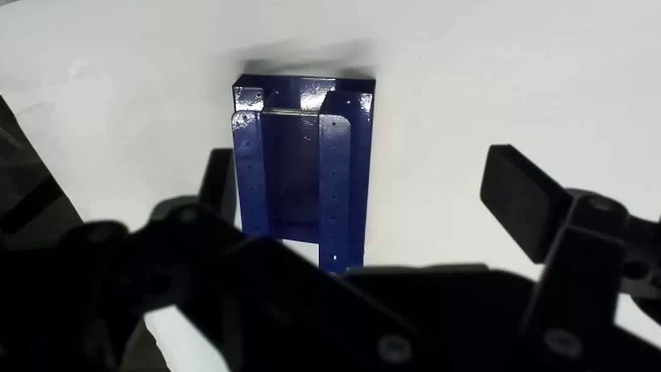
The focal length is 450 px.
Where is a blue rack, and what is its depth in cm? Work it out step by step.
Location: (297, 174)
Opposite edges: (297, 241), (304, 75)
Size in pixels = sqrt((304 - 297)^2 + (241 - 75)^2) = 166 px
Actual size ≈ 16.1 cm
Distance from the camera = focal length * actual size / size in pixels = 450 * 16.1 / 166 = 43.6 cm
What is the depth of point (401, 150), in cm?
43.2
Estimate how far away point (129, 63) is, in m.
0.456
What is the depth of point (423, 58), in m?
0.390
